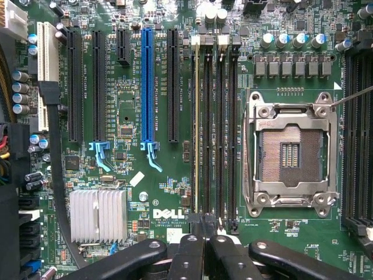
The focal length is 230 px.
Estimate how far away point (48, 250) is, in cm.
19.8
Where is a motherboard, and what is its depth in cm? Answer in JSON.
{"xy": [128, 87], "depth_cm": 19.1}
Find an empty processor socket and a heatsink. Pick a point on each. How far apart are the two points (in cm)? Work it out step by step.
Empty processor socket: at (291, 154), depth ≈ 18.6 cm
Heatsink: at (97, 215), depth ≈ 18.7 cm
Difference in the image plane ≈ 16.6 cm
Depth difference = 18.7 - 18.6 = 0.1 cm
Total distance = √(difference in the image plane² + depth difference²) = √(16.6² + 0.1²) = 16.6 cm
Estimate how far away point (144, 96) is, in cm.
18.4
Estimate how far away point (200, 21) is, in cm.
18.7
